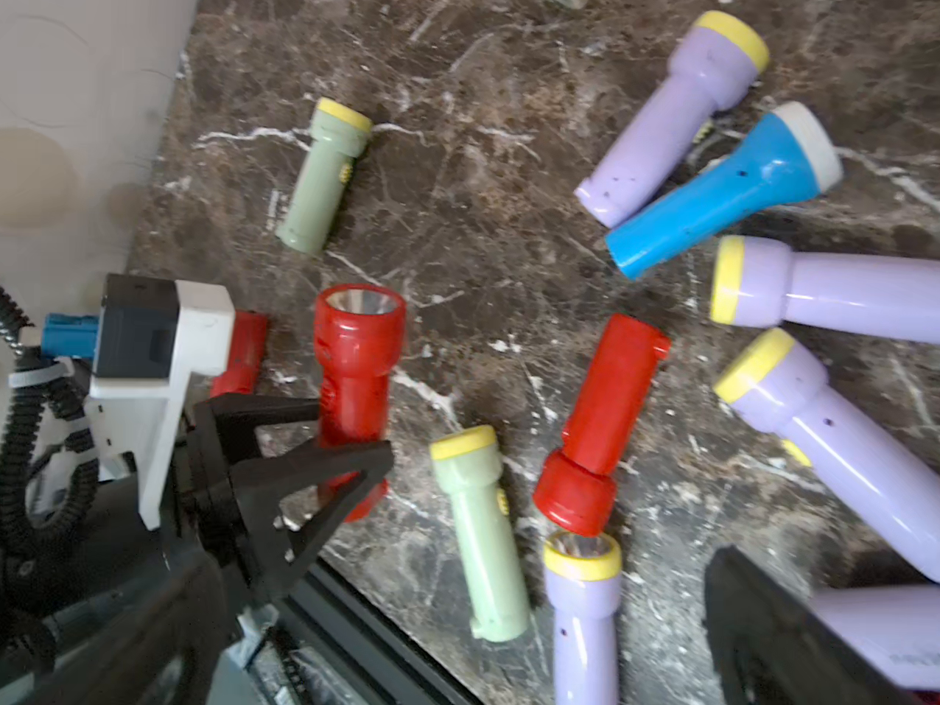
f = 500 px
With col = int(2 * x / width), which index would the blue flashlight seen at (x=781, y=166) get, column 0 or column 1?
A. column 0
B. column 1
B. column 1
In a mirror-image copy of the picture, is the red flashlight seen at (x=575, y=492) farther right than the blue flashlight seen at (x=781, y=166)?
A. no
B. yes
B. yes
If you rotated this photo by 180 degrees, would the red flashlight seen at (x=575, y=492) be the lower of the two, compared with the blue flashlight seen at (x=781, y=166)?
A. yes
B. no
B. no
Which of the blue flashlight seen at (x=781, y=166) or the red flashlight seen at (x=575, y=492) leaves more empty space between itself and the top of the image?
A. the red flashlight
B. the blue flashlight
A. the red flashlight
